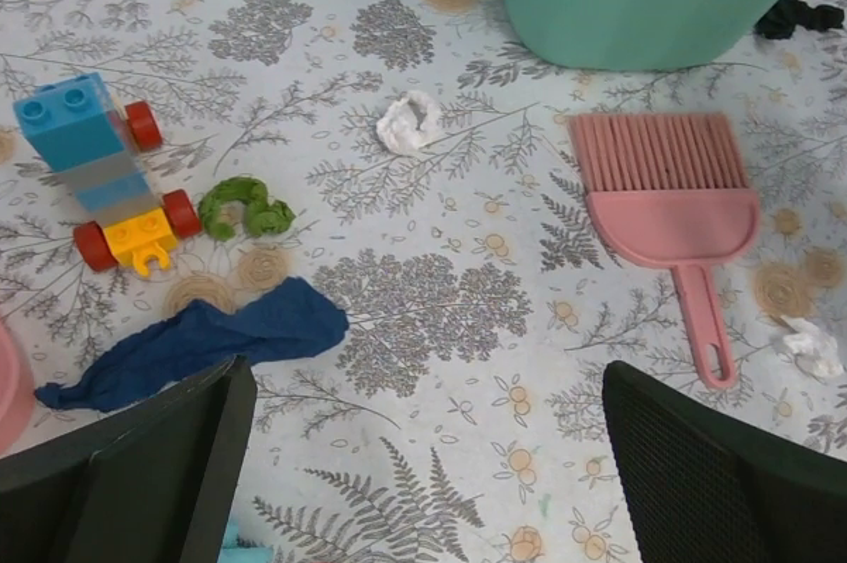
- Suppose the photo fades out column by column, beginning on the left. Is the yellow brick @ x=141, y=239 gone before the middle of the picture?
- yes
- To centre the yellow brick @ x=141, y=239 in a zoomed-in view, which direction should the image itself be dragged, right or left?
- right
